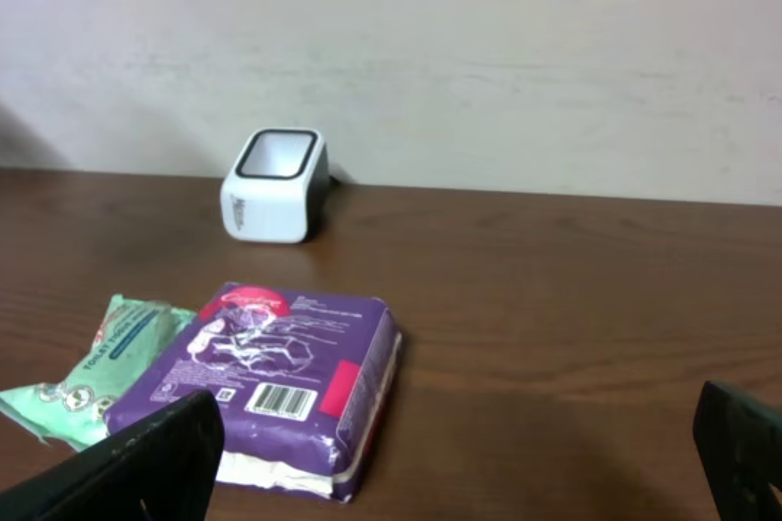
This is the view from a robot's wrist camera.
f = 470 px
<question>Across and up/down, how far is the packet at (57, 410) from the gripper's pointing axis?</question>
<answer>left 21.4 centimetres, down 10.8 centimetres</answer>
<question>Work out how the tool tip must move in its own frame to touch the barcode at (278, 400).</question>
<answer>left 8.7 centimetres, down 9.1 centimetres, forward 11.1 centimetres</answer>
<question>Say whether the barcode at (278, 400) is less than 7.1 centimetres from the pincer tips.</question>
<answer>no</answer>
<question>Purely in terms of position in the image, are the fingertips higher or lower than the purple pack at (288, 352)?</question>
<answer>lower</answer>
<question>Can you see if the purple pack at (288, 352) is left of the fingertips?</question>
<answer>yes</answer>
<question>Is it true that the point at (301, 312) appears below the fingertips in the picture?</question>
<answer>no</answer>
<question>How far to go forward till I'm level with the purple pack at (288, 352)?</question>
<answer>~14.4 centimetres</answer>
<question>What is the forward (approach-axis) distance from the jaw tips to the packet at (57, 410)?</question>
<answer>~12.2 centimetres</answer>
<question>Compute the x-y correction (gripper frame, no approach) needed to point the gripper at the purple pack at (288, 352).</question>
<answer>left 9.1 centimetres, down 8.6 centimetres</answer>
